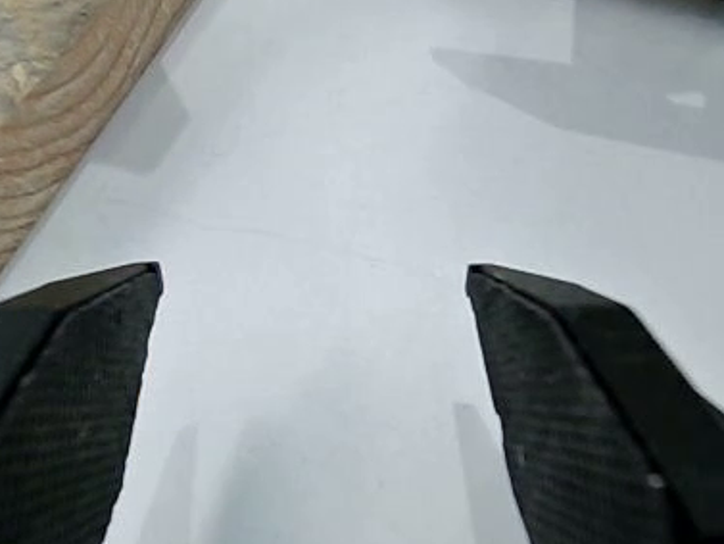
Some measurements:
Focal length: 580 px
What's the range from the camera to the spot at pixel (425, 93)?
148mm
What's the range from the camera to the spot at pixel (523, 22)?
158mm
What's the range from the camera to the spot at pixel (354, 320)?
119mm
What's the range from the camera to the spot at pixel (427, 193)?
133mm
